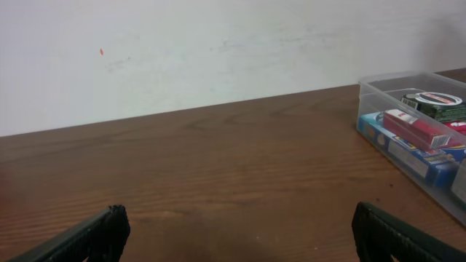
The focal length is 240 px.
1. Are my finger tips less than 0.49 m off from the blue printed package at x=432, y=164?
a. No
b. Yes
b.
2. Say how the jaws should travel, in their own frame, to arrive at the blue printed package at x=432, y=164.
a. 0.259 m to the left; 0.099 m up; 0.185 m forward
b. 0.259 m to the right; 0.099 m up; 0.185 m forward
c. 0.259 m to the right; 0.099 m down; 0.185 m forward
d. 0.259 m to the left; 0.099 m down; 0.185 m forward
c.
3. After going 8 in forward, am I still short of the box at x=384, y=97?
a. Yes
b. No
a.
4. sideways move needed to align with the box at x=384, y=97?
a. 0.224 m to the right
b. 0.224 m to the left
a.
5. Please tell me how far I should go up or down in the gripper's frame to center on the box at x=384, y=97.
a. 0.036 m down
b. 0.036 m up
a.
